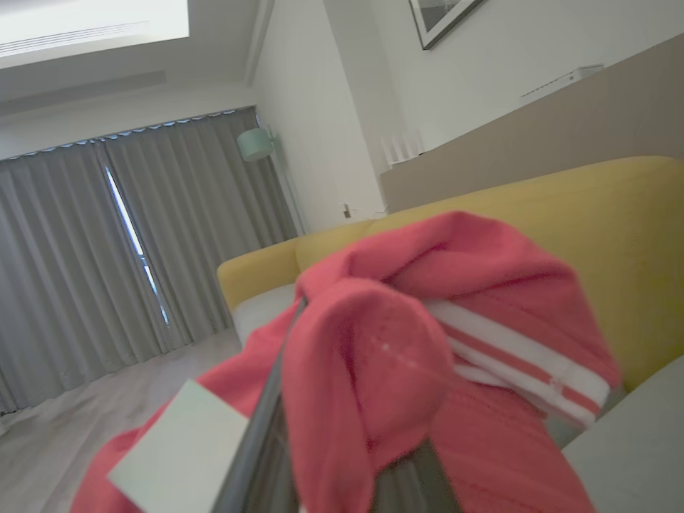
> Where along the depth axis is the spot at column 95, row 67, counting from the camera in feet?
The camera is 8.3 feet from the spot at column 95, row 67.
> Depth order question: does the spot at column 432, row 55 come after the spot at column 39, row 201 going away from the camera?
No
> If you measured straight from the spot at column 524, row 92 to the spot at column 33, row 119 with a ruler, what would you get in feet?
Somewhere around 11.8 feet.
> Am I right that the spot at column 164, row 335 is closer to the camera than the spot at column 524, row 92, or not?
No
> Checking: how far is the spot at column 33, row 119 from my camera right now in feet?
Its depth is about 9.2 feet.
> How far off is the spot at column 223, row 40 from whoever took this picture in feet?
About 9.0 feet from the camera.
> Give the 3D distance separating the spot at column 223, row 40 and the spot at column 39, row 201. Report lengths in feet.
Estimated: 6.7 feet.
